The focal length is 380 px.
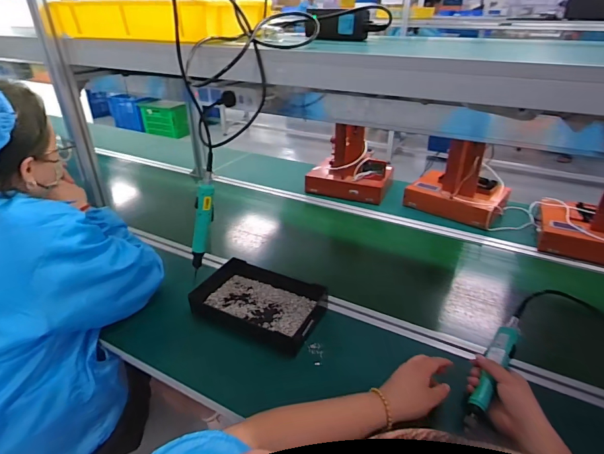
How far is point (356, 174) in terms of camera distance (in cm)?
129.1

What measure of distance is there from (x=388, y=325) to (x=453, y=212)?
55.0 cm

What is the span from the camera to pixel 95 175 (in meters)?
1.085

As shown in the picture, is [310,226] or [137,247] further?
[310,226]

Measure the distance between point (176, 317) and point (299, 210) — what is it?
0.720 m

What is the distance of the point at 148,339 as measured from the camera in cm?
82.9

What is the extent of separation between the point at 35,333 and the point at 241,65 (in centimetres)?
59.6

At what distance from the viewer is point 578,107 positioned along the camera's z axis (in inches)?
36.86

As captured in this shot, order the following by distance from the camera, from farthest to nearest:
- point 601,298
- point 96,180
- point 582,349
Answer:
point 96,180 > point 601,298 > point 582,349

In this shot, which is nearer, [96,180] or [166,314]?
[166,314]

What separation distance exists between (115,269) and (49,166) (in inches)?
8.68

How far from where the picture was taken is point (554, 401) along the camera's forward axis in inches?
25.39

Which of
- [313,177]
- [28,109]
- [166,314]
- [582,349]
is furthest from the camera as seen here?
[313,177]

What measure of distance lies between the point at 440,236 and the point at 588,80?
522mm

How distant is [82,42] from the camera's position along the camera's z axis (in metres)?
0.929

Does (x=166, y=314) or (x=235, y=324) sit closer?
(x=235, y=324)

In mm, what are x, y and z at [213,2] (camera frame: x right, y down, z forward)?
(-180, -453, 774)

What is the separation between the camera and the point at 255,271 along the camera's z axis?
0.886 meters

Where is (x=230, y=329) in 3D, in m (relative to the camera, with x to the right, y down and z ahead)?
(-0.145, 0.208, 0.776)

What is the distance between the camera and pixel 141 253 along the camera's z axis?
81.1cm

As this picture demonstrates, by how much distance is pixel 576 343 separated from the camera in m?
0.730

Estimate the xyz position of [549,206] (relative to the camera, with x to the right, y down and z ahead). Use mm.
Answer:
(732, -62, 1130)

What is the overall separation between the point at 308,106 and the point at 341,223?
0.457 metres
